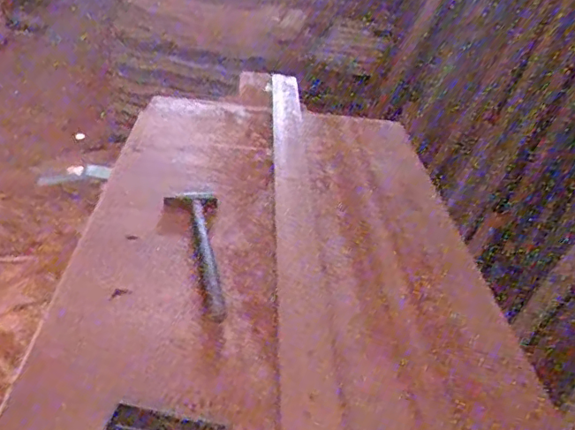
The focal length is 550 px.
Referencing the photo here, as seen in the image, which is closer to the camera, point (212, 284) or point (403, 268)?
point (212, 284)

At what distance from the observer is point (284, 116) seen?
1665 millimetres

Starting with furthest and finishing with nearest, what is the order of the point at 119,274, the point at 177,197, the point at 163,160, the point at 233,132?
1. the point at 233,132
2. the point at 163,160
3. the point at 177,197
4. the point at 119,274

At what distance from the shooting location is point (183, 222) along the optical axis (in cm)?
102.5

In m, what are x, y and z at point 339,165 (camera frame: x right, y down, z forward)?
(0.110, -0.105, 1.161)

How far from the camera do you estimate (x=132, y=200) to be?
1.091 m

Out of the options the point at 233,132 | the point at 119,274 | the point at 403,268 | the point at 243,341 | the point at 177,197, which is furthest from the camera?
the point at 233,132

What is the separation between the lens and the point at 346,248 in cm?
102.5

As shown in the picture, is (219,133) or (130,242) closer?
(130,242)

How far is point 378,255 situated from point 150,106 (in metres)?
0.825

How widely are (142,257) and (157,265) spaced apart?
3.2 cm

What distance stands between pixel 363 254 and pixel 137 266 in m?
0.397

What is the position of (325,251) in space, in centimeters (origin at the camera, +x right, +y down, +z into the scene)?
(7.2, 6.9, 104.1)

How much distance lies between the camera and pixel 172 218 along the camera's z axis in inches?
40.68

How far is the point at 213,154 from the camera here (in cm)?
130.4

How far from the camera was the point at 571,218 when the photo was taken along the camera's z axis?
20.30 inches

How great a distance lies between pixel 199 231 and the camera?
0.977 meters

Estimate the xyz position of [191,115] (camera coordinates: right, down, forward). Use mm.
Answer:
(-257, -267, 1469)

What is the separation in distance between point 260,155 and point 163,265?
50.9 cm

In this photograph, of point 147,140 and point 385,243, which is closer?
point 385,243

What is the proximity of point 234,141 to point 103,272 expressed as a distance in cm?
60.2

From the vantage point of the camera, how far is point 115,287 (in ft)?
2.688

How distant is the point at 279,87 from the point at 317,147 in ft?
1.798
